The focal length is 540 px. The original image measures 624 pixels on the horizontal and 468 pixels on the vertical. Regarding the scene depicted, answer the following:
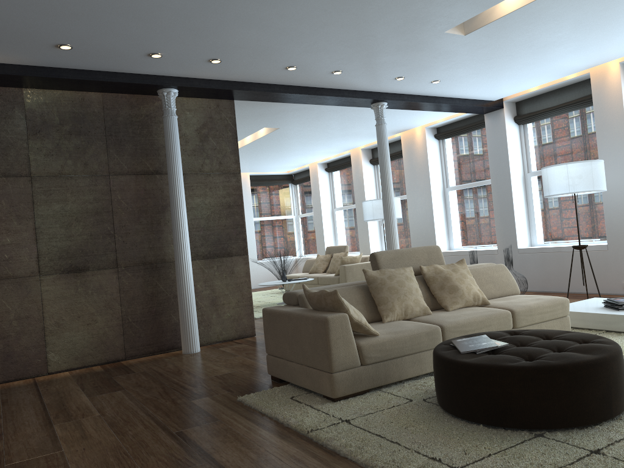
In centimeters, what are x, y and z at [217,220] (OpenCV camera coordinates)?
(-113, -16, 643)

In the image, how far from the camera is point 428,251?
16.4 feet

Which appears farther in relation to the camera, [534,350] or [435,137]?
[435,137]

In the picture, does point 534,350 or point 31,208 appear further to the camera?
point 31,208

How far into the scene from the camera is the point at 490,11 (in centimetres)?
512

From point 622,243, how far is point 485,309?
12.1 feet

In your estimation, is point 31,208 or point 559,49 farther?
point 559,49

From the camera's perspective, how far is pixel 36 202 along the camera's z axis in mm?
5461

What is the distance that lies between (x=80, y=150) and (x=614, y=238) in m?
6.67

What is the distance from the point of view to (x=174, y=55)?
521 centimetres

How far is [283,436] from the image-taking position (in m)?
3.08

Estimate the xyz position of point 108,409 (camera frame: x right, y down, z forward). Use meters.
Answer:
(-1.49, 1.29, 3.97)

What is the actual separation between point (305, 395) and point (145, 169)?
11.3ft

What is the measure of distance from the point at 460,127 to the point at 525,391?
7563 millimetres

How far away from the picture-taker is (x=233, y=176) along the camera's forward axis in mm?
6567

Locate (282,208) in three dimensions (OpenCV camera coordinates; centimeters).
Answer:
(-82, -72, 1496)

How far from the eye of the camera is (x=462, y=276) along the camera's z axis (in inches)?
189

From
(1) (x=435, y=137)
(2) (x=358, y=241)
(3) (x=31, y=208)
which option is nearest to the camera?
(3) (x=31, y=208)

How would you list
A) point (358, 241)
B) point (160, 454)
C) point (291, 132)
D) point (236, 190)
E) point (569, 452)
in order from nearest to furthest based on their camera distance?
point (569, 452) < point (160, 454) < point (236, 190) < point (291, 132) < point (358, 241)

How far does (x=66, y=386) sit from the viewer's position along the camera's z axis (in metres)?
4.84

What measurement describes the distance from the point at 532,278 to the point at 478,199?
1.83 meters

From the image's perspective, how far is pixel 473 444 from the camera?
2656 mm

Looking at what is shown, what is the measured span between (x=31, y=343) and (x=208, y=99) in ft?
10.8
